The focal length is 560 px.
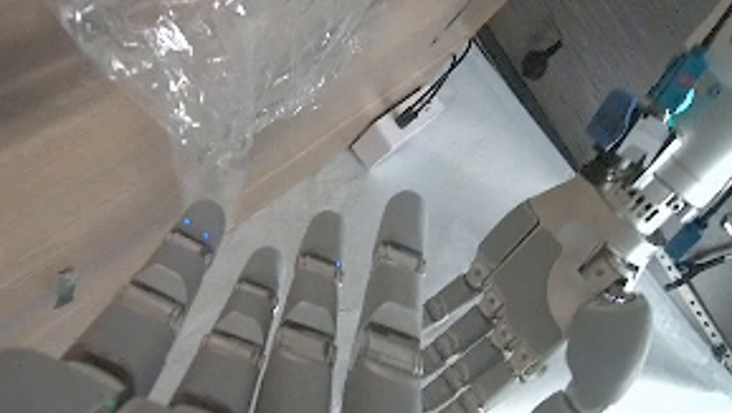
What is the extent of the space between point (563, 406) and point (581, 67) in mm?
1935

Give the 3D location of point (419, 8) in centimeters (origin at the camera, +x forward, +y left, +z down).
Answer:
(48.0, -4.0, -14.0)

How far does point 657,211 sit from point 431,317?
15.8 centimetres

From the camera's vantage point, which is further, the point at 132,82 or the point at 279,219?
the point at 279,219

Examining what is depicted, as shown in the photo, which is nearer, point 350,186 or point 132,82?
point 132,82

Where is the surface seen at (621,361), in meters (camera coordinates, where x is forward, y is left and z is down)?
(0.301, -0.136, 0.077)

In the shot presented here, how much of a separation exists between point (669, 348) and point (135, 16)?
3.438 ft

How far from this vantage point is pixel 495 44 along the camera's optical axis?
7.215ft

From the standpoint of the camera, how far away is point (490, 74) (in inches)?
42.37

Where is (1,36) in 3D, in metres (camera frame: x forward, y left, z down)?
(0.147, 0.094, -0.039)

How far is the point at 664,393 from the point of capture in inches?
37.30

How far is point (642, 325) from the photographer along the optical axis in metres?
0.31

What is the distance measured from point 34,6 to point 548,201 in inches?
11.63

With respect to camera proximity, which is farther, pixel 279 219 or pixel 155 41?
pixel 279 219

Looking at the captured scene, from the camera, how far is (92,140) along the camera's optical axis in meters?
0.23

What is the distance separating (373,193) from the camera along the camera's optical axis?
2.855ft

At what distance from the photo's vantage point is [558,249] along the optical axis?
13.89 inches

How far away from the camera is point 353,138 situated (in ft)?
2.71

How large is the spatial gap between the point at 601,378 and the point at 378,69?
1.135 ft

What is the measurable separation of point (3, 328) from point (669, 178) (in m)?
0.40

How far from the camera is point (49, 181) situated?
0.755 feet
